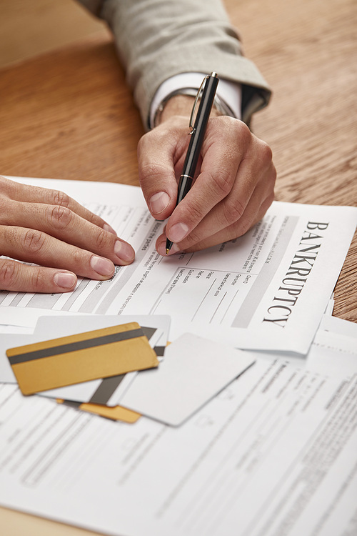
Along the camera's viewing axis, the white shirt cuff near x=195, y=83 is 26 inches out.
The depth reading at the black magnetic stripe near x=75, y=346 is 18 inches.
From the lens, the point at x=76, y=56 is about 33 inches away.
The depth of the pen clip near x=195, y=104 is 23 inches.
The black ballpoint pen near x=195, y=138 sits 22 inches from the camera.
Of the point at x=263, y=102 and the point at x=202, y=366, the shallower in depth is the point at x=202, y=366.
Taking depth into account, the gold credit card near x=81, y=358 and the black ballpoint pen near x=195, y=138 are 7 inches apart.
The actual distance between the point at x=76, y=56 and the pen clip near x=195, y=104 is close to 12 inches.
